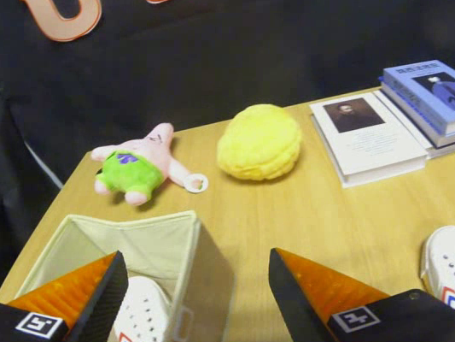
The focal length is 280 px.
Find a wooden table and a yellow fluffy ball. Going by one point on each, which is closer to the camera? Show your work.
Wooden table: pixel (367, 214), depth: about 34.9 cm
Yellow fluffy ball: pixel (258, 141), depth: about 44.9 cm
Comparison: 34.9 < 44.9
Answer: wooden table
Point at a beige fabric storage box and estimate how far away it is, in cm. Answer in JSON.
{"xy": [200, 267], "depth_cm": 22.9}
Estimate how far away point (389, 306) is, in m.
0.063
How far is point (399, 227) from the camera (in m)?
0.302
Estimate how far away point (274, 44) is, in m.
0.685
